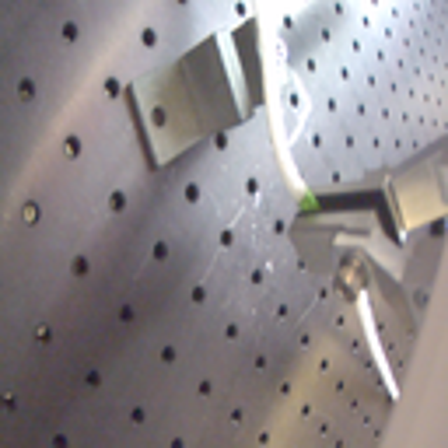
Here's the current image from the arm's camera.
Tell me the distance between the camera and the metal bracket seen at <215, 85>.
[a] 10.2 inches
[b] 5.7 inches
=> [b] 5.7 inches
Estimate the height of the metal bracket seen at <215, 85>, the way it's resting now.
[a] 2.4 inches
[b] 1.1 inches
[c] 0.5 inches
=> [b] 1.1 inches
